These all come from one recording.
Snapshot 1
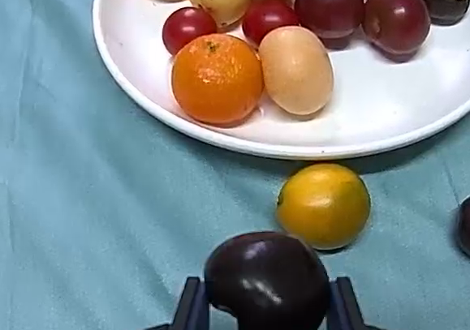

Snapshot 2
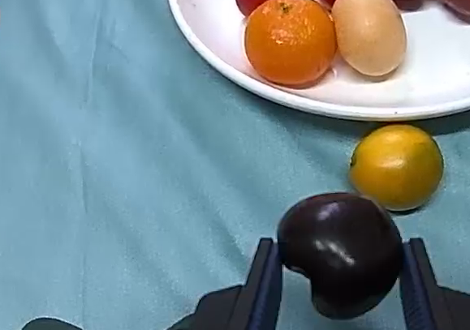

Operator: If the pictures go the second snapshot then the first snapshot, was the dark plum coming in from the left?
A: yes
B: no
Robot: B
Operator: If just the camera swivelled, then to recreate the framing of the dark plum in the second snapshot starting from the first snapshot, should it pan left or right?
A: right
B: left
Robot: B
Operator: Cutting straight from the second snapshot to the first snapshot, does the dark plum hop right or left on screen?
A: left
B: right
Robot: A
